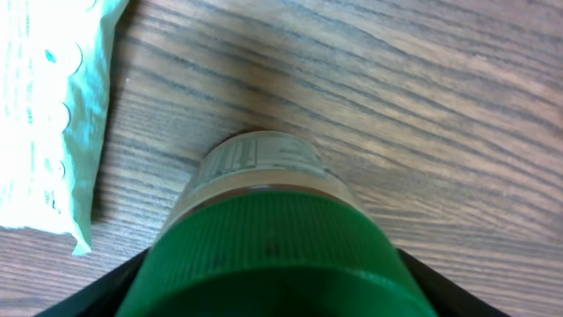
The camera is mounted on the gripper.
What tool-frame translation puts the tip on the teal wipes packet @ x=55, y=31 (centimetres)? Left 6.3cm, up 7.0cm and forward 1.5cm
